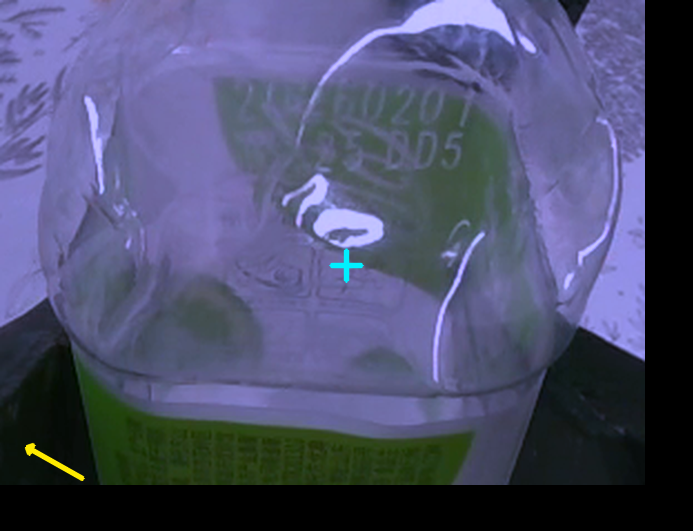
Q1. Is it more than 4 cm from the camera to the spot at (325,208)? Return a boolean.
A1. True

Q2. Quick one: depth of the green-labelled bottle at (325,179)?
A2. Around 7.8 cm.

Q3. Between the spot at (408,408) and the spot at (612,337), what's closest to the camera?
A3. The spot at (408,408).

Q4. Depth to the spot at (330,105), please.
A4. Around 7.4 cm.

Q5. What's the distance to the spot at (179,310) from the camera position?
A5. Around 8.3 cm.

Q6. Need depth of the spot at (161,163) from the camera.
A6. Around 8.2 cm.

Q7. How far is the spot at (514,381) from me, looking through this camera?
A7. Around 8.7 cm.

